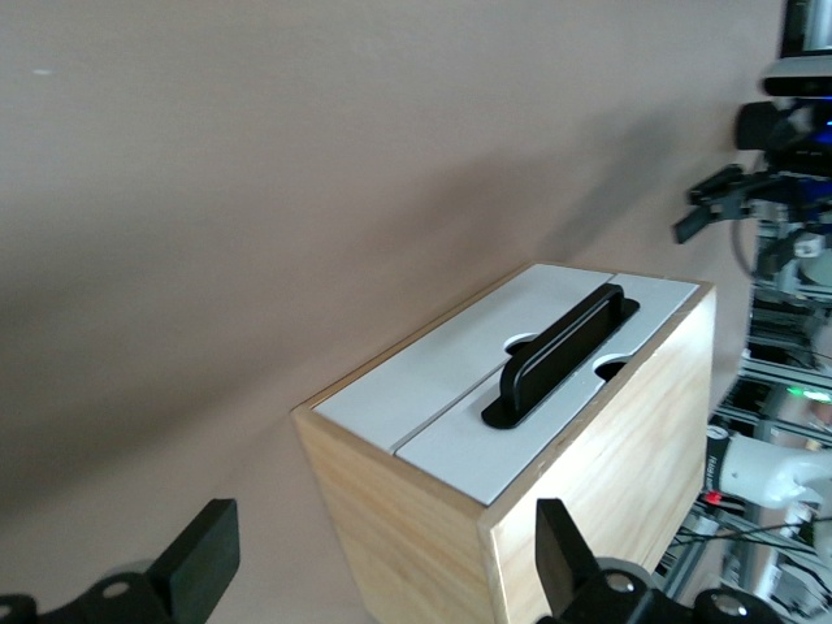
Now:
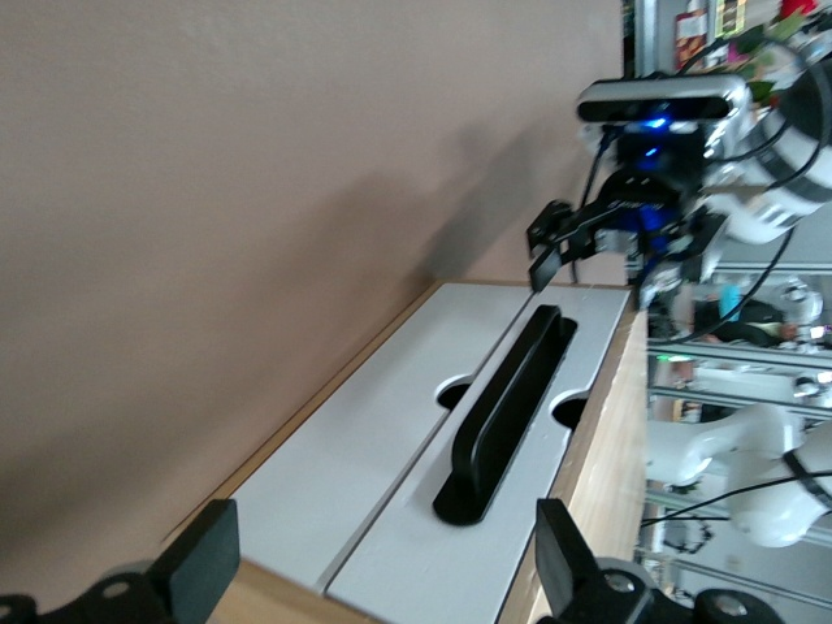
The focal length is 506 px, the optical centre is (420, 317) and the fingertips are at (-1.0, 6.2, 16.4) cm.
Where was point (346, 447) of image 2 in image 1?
[427, 371]
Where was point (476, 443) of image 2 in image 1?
[518, 375]
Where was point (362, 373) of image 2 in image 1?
[451, 324]
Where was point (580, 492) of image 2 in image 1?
[600, 424]
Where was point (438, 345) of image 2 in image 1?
[518, 309]
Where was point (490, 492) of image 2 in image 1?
[526, 411]
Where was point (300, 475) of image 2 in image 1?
[391, 384]
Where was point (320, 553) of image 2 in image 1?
[396, 431]
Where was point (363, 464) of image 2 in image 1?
[438, 383]
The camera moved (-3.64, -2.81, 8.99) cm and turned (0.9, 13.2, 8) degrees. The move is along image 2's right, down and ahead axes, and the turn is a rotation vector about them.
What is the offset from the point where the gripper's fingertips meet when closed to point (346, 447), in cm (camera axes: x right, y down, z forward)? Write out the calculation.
In image 1: (427, 371)
Lens distortion: small
With the camera's turn undone = (427, 371) rotated by (-0.9, -13.2, -8) degrees = (317, 387)
Shift in y = 387 − 447 = -60 px
Pixels from centre = 387 − 317 = 70 px
Depth = (focal length × move down − pixels from centre × move ahead) / shift = (506 × (-2.81) − 70 × 8.99) / (-60) = (-1421.86 − 629.3) / (-60) = -2051.16 / (-60) = 34.2 cm
Right of the camera = (x − centre x) × depth / focal length = (346 − 420) × 34.2 / 506 = -5.0 cm
Down from the camera = (y − centre y) × depth / focal length = (447 − 317) × 34.2 / 506 = 8.8 cm
Offset = (right, down, depth) − fingertips = (-5.0, 8.8, 34.2) − (-1.0, 6.2, 16.4) = (-4.0, 2.6, 17.8) cm
Between the fingers? no
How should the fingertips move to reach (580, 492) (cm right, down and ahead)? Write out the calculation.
In image 1: (600, 424)
Lens distortion: small
With the camera's turn undone = (600, 424) rotated by (-0.9, -13.2, -8) degrees = (490, 409)
Shift in x = 490 − 580 = -90 px
Pixels from centre = 490 − 420 = 70 px
Depth = (focal length × move right − pixels from centre × move ahead) / shift = (506 × (-3.64) − 70 × 8.99) / (-90) = (-1841.84 − 629.3) / (-90) = -2471.14 / (-90) = 27.5 cm
Right of the camera = (x − centre x) × depth / focal length = (580 − 420) × 27.5 / 506 = 8.7 cm
Down from the camera = (y − centre y) × depth / focal length = (492 − 317) × 27.5 / 506 = 9.5 cm
Offset = (right, down, depth) − fingertips = (8.7, 9.5, 27.5) − (-1.0, 6.2, 16.4) = (9.7, 3.3, 11.1) cm
Between the fingers? no
